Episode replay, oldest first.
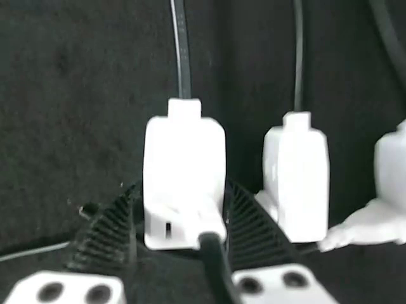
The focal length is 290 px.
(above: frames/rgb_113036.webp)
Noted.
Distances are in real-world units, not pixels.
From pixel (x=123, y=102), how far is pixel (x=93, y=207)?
About 5.5 cm apart.
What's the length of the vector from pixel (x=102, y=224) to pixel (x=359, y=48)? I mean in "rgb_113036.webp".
13.8 cm
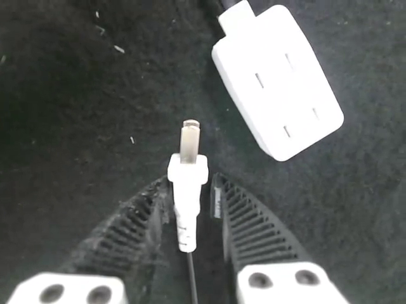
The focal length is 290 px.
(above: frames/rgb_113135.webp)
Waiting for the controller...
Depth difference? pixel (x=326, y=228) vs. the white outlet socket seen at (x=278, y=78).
Pixel (x=326, y=228) sits 3.4 cm further back.
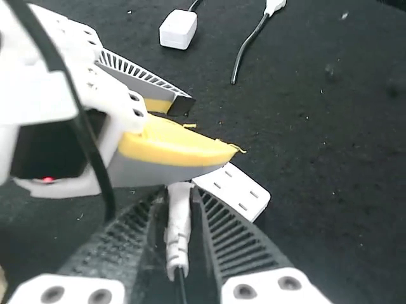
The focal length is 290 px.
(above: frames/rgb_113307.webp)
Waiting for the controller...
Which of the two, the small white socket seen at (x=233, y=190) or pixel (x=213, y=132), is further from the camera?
Pixel (x=213, y=132) is farther.
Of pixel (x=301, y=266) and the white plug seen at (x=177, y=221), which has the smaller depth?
Should be the white plug seen at (x=177, y=221).
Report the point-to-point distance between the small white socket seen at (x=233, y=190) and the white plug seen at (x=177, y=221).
Close to 7.7 cm.
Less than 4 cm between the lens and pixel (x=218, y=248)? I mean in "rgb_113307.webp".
No.
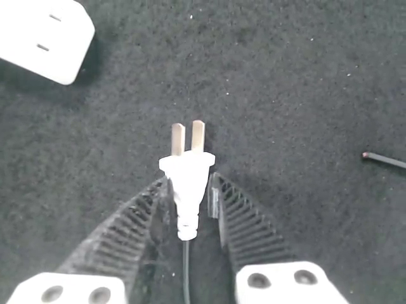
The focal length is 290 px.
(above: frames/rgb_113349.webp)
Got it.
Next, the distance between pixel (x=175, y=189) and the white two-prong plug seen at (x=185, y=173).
Around 0.9 cm.
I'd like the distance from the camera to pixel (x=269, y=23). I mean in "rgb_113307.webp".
Pixel (x=269, y=23) sits about 31.9 cm away.
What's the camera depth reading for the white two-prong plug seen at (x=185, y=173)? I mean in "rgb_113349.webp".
Looks like 11.7 cm.
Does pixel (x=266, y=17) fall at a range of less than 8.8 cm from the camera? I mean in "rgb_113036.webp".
No.
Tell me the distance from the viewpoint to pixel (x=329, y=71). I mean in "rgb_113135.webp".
That's 11.7 cm.
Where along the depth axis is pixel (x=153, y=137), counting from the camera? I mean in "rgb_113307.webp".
Close to 10.2 cm.
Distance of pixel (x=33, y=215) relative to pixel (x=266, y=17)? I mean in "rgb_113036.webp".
~14.6 cm
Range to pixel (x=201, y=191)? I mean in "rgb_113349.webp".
12.2 cm from the camera.
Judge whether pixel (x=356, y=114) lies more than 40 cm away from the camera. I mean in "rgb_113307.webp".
No.
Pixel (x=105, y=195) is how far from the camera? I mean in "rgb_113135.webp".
Close to 12.0 cm.
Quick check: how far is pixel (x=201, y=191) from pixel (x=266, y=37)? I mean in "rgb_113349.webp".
About 7.6 cm.
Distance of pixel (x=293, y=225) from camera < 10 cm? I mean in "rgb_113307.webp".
No.
